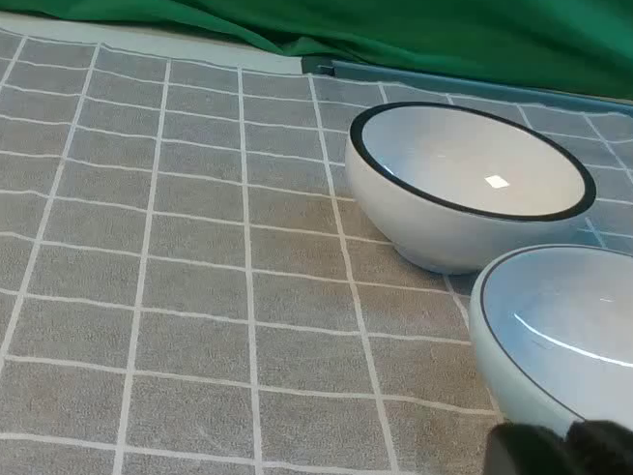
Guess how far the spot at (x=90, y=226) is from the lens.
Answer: The camera sees the spot at (x=90, y=226) at a depth of 15.6 in.
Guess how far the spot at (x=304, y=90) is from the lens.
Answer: The camera sees the spot at (x=304, y=90) at a depth of 22.8 in.
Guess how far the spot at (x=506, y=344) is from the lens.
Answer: The camera sees the spot at (x=506, y=344) at a depth of 14.5 in.
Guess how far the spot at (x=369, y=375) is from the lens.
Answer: The camera sees the spot at (x=369, y=375) at a depth of 13.8 in.
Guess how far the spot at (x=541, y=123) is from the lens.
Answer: The camera sees the spot at (x=541, y=123) at a depth of 24.1 in.
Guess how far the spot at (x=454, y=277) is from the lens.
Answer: The camera sees the spot at (x=454, y=277) at a depth of 16.8 in.
